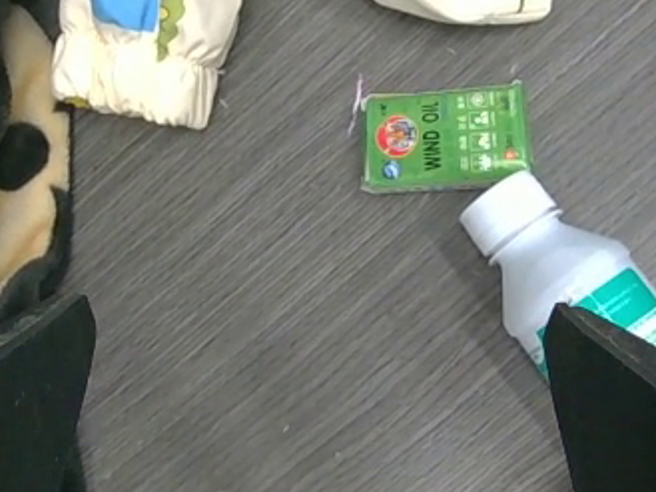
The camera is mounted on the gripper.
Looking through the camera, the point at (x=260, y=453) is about 30.0 centimeters away.
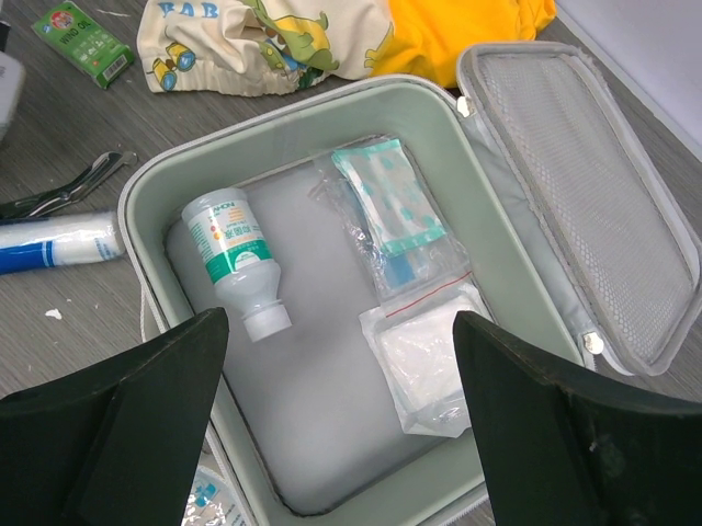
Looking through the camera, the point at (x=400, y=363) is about 30.7 centimeters away.
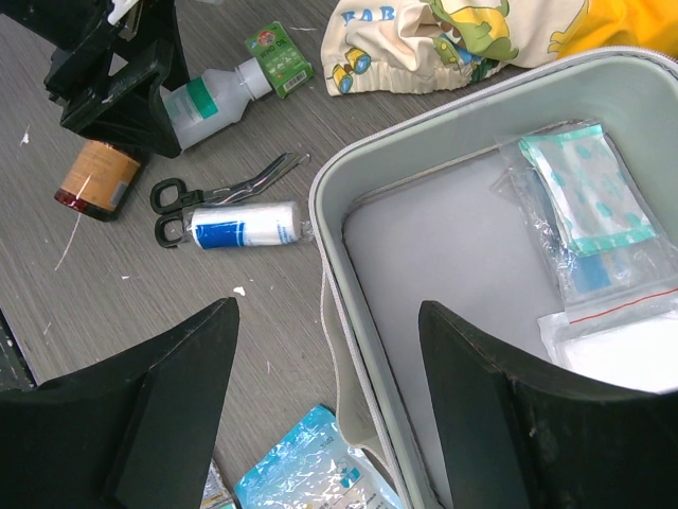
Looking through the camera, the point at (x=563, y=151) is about 28.7 centimeters away.
